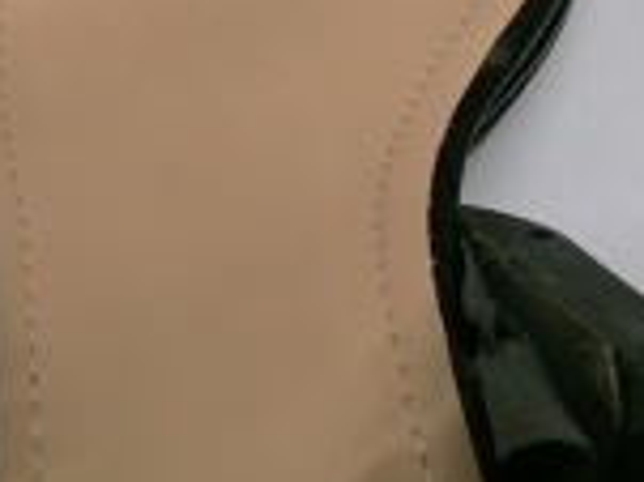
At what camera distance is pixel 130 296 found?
80 mm

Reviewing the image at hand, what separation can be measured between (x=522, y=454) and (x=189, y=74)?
1.82 inches

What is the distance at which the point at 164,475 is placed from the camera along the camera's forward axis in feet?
0.239

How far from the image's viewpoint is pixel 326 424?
7.7 cm

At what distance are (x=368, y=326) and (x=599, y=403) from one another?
1.9cm

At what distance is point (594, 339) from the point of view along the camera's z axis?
0.076 metres

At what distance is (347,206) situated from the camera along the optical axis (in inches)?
3.48

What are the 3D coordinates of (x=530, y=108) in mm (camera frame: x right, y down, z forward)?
(28, -19, 138)

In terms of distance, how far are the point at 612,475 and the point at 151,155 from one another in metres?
0.047

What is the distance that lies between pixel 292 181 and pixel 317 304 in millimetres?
13

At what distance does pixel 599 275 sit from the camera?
0.087 m

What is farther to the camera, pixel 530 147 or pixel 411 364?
pixel 530 147

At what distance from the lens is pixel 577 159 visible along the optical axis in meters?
0.137

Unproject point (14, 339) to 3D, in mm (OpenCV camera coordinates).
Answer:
(-26, 8, 76)

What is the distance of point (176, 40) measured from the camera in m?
0.093

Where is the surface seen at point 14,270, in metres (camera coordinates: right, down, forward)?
(-0.027, 0.003, 0.079)

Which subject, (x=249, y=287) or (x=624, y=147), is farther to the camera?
(x=624, y=147)

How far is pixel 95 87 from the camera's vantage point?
3.52 inches

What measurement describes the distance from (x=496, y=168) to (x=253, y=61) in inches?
2.01

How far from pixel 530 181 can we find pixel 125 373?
76 mm
